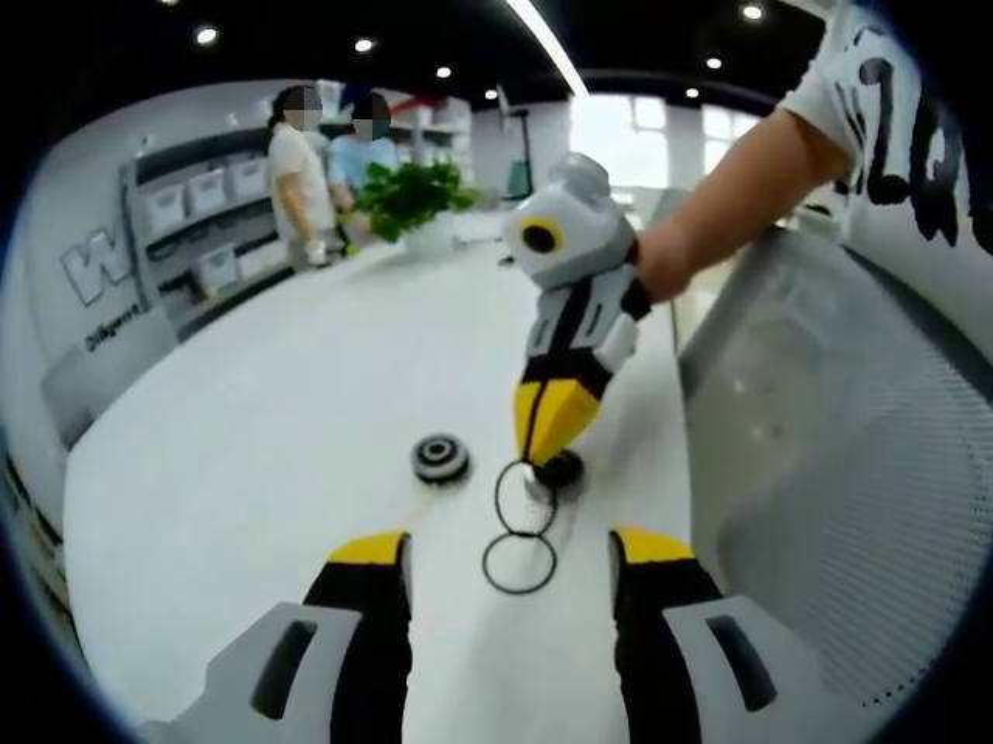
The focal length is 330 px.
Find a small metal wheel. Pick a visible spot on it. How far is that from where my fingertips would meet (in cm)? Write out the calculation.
Where the fingertips would meet: pixel (513, 534), depth ≈ 11.6 cm
Small metal wheel: pixel (439, 458), depth ≈ 22.5 cm
Ahead = object depth − fingertip depth = 22.5 − 11.6 = 10.9 cm
Right of the fingertips ≈ -4.9 cm
Down from the fingertips ≈ -0.4 cm
Straight-line distance = √(ahead² + right² + down²) = √(10.9² + (-4.9)² + (-0.4)²) = 12.0 cm
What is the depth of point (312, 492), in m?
0.224
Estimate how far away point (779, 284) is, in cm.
21.3
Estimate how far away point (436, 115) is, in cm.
317.2
